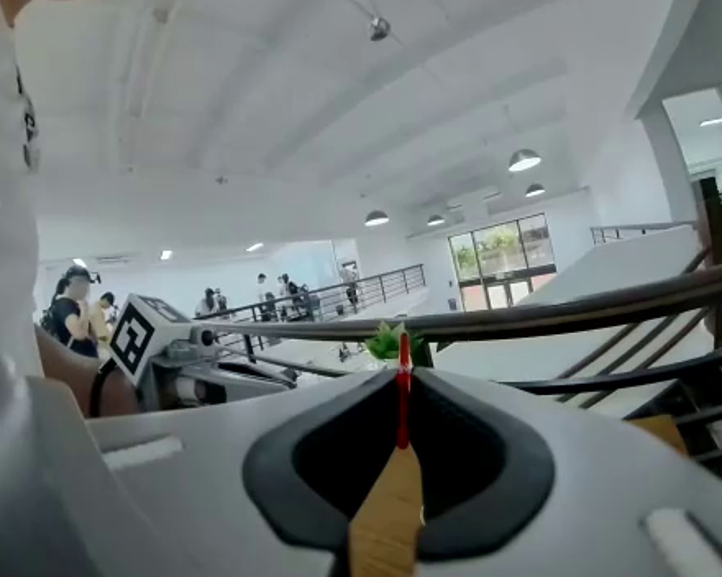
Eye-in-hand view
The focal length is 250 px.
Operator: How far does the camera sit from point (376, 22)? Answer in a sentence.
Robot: The camera is 117 cm from point (376, 22).
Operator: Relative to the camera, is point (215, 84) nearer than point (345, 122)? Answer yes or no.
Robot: Yes
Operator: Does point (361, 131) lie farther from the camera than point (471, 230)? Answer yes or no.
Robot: No
